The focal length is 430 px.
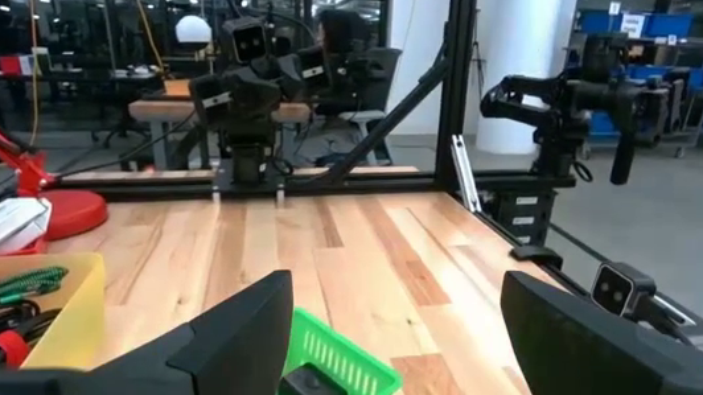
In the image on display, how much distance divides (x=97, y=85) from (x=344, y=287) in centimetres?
401.8

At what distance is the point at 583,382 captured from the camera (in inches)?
2.82

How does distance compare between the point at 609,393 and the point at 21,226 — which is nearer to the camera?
the point at 609,393

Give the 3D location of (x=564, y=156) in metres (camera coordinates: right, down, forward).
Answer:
(0.424, -0.081, 0.841)

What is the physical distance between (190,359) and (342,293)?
1.341ft

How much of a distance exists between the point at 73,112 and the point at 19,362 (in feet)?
13.593

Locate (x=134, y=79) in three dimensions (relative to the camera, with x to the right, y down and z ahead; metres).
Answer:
(-1.761, -0.951, 3.532)

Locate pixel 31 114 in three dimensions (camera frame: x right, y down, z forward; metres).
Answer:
(-2.774, -0.719, 3.767)

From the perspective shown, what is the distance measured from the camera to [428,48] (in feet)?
13.777

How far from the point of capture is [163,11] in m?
3.527

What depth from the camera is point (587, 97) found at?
769mm

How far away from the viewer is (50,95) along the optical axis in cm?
372.3

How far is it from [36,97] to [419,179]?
4.042 m

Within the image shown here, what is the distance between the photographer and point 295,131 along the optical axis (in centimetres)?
217.8

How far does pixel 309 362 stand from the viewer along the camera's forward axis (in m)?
0.301

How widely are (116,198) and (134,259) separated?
23.8cm

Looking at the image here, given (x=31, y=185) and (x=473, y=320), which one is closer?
(x=473, y=320)

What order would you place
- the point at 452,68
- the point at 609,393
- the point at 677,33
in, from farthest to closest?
the point at 677,33 → the point at 452,68 → the point at 609,393

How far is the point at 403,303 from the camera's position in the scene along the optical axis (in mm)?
448

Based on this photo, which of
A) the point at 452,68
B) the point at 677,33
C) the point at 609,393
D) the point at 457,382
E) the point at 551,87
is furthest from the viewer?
the point at 677,33

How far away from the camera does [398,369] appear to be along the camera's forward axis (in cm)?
35.1

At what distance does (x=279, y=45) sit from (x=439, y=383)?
1.600 ft

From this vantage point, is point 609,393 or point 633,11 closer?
point 609,393
